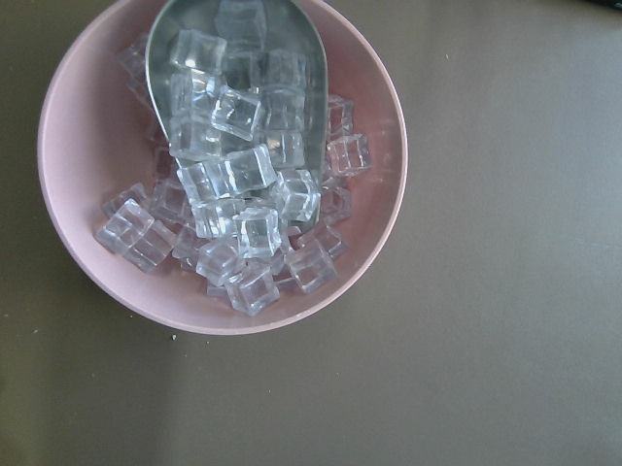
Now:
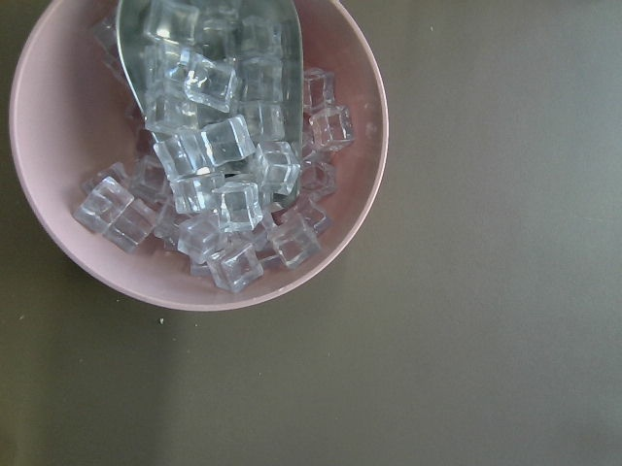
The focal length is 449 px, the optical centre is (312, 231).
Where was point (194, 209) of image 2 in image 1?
[215, 233]
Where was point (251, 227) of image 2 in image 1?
[270, 253]
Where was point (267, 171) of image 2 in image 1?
[289, 200]
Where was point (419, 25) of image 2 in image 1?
[434, 53]
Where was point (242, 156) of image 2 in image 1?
[264, 185]
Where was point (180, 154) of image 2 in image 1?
[203, 180]
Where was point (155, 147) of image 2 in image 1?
[179, 172]
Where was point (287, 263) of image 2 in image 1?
[303, 287]
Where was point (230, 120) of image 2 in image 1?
[255, 150]
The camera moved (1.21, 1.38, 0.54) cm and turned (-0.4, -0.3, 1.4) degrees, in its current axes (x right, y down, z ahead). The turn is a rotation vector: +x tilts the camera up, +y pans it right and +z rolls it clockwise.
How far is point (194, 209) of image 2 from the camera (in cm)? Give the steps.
Match in image 1: (215, 233)
Lens distortion: small
With the camera's turn undone = (215, 233) rotated by (0.4, 0.3, -1.4) degrees = (217, 232)
Shift in x = 217 - 194 = 23 px
Pixels from centre = 217 - 312 = -95 px
Depth = (focal length × move right - pixels from centre × move ahead) / shift = (449 × 1.21 - (-95) × 0.54) / 23 = (543.29 - (-51.3)) / 23 = 594.59 / 23 = 25.9 cm
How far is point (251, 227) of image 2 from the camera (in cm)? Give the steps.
Match in image 1: (270, 253)
Lens distortion: small
With the camera's turn undone = (270, 253) rotated by (0.4, 0.3, -1.4) degrees = (273, 251)
Shift in y = 251 - 227 = 24 px
Pixels from centre = 251 - 231 = 20 px
Depth = (focal length × move down - pixels from centre × move ahead) / shift = (449 × 1.38 - 20 × 0.54) / 24 = (619.62 - 10.8) / 24 = 608.82 / 24 = 25.4 cm
